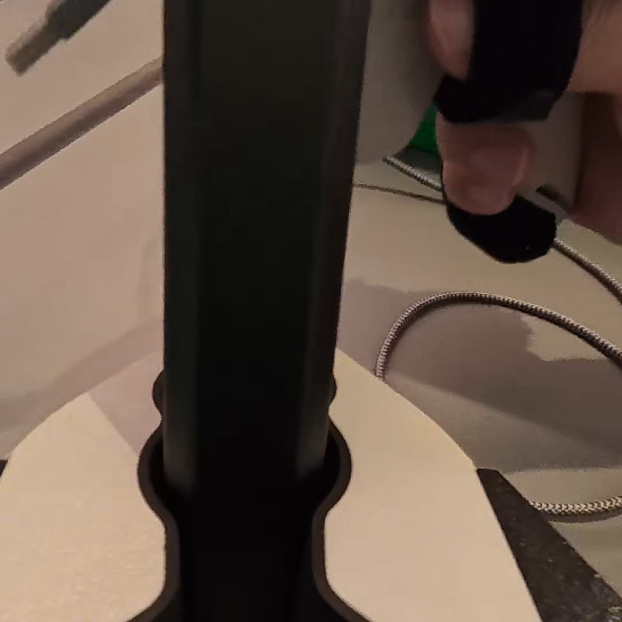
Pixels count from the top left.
Of the table @ (523, 390) and the black USB hub @ (261, 72), which has the smaller depth?
=> Of the table @ (523, 390) and the black USB hub @ (261, 72), the lower depth value goes to the black USB hub.
What's the camera's distance to point (507, 598)?
=> Along the camera's viewing axis, point (507, 598) is 71 mm out.
Estimate depth: point (74, 267).
=> Point (74, 267) is at a depth of 262 mm.
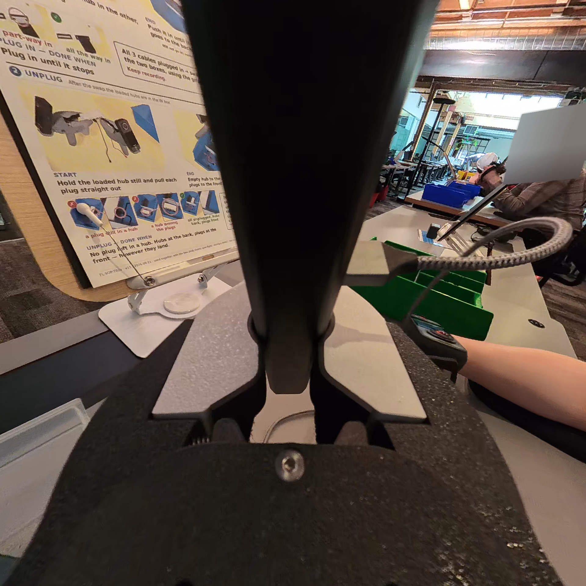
Of the seated person @ (539, 196) and the long black hub @ (301, 158), which has the smaller depth?
=> Of the seated person @ (539, 196) and the long black hub @ (301, 158), the lower depth value goes to the long black hub.
What's the camera's distance to point (19, 339)?
=> Along the camera's viewing axis, point (19, 339) is 350 mm out.
Estimate depth: the green bin @ (450, 301).
=> The green bin @ (450, 301) is at a depth of 456 mm.
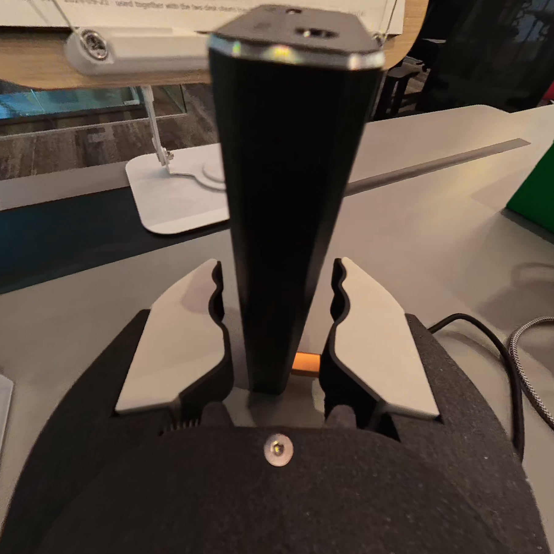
Of the hub @ (293, 205) and point (373, 17), which has the smaller depth?
=> Of the hub @ (293, 205) and point (373, 17), the lower depth value goes to the hub @ (293, 205).
What's the camera's distance to point (329, 235)?
=> Along the camera's viewing axis, point (329, 235) is 60 mm out.
Estimate depth: point (350, 397).
=> Point (350, 397) is at a depth of 67 mm.
